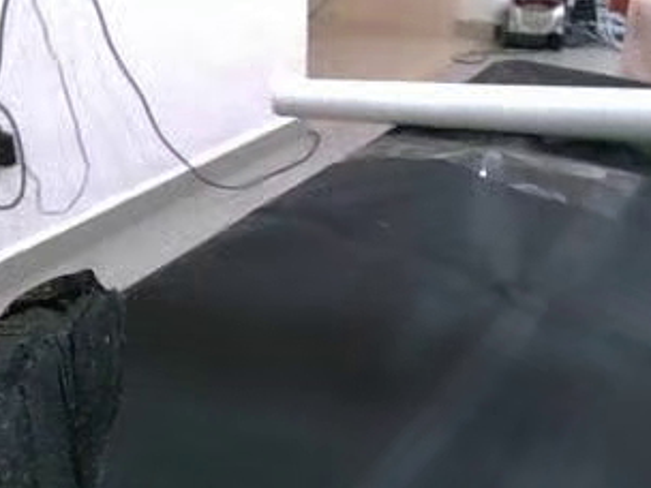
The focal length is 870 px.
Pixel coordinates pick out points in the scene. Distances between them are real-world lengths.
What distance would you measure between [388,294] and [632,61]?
742mm

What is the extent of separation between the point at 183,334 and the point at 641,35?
0.814m

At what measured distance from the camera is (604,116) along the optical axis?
51.5 cm

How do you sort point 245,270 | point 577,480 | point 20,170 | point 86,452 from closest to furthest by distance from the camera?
point 86,452
point 577,480
point 245,270
point 20,170

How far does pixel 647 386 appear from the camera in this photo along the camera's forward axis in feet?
1.054

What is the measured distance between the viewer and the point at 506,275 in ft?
1.279

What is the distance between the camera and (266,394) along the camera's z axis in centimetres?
31.1

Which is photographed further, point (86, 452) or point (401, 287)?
point (401, 287)

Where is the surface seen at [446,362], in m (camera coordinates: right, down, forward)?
(0.046, 0.045, 0.331)

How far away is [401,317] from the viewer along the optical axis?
35.6cm

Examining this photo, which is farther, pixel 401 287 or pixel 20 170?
pixel 20 170

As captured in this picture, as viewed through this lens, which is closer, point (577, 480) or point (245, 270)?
point (577, 480)

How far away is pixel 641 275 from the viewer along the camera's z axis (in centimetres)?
39.3

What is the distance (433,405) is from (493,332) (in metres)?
0.054

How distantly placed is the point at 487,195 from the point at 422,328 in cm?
13.4

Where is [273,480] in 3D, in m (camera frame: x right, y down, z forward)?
(-0.016, 0.074, 0.274)

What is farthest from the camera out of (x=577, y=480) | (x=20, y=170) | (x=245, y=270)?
(x=20, y=170)

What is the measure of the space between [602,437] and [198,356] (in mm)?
148

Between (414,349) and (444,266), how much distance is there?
68mm

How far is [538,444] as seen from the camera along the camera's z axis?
29.2cm

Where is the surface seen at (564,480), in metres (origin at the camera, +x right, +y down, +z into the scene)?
(0.076, 0.075, 0.277)

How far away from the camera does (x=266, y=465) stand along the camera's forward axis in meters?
0.279

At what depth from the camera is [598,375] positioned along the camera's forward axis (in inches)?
12.87
